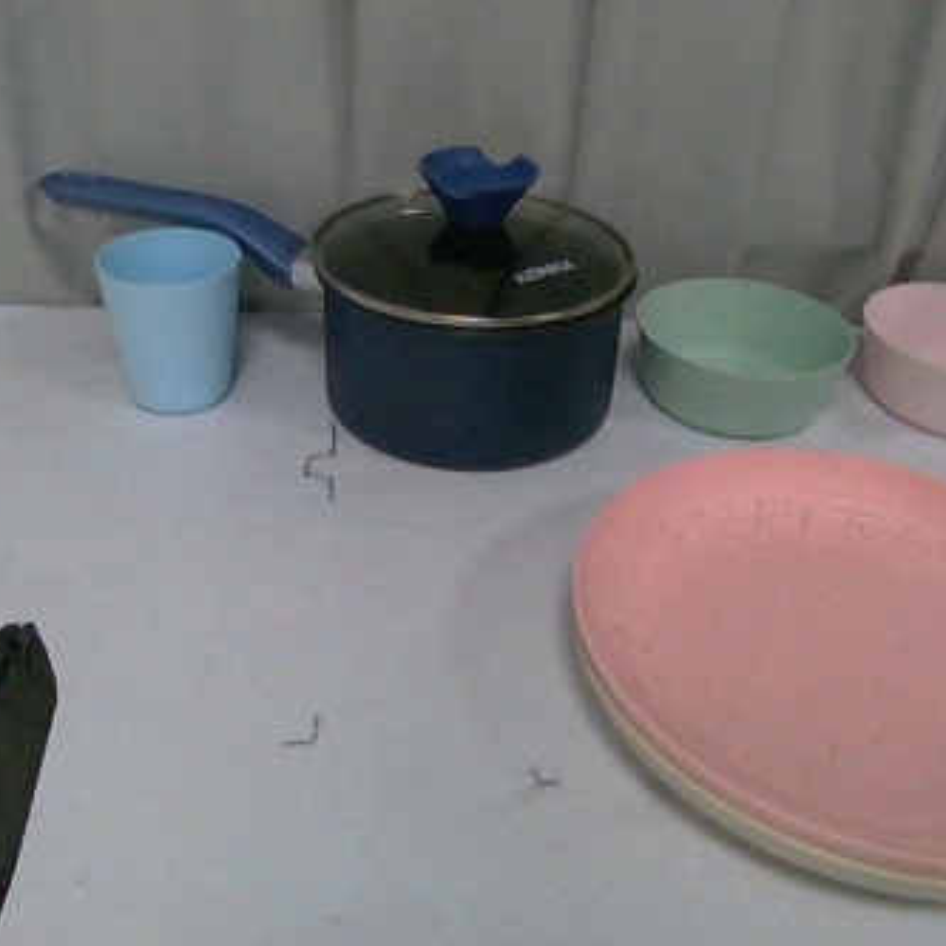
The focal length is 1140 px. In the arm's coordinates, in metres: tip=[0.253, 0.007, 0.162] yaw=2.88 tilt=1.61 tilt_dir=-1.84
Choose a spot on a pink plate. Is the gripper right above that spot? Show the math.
Pink plate: pixel (788, 609)
Going straight down, the gripper lands: below the picture
Offset right in the picture ~ 0.172 m
Offset up in the picture ~ 0.303 m
Picture right, in the arm's axes = (cos(yaw), sin(yaw)) = (cos(2.88), sin(2.88)) = (-0.966, 0.259)
Picture up, in the arm's axes = (-sin(yaw), cos(yaw)) = (-0.259, -0.966)
Move = offset right * picture right + offset up * picture up = 0.172 * (-0.966, 0.259) + 0.303 * (-0.259, -0.966) = (-0.245, -0.248) m
New position = tip + move = (0.253, 0.007) + (-0.245, -0.248) = (0.008, -0.241) m
Length of the move = sqrt((-0.245)**2 + (-0.248)**2) = 0.349 m
Lined up (within 0.02 m)? 0.349 >= 0.02, so no
